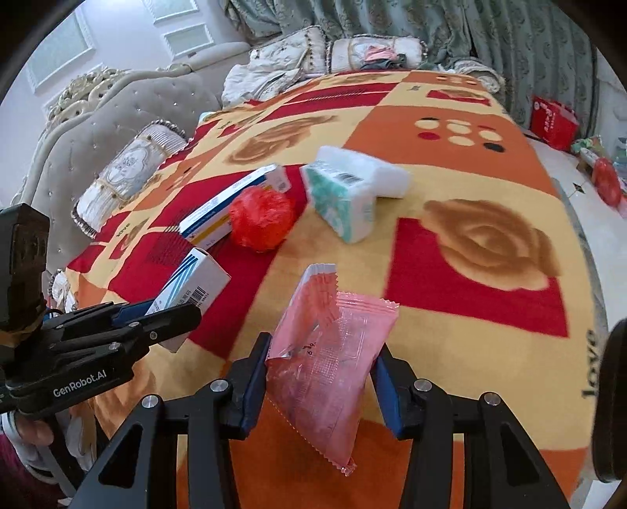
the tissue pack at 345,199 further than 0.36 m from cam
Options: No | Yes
No
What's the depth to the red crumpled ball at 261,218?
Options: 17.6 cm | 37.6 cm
17.6 cm
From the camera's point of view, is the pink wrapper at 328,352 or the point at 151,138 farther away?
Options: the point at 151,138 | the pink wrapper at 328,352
the point at 151,138
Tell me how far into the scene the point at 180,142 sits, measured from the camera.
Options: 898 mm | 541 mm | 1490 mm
898 mm
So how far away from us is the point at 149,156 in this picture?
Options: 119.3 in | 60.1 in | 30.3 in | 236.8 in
30.3 in
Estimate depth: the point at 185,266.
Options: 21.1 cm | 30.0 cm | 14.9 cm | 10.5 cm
14.9 cm
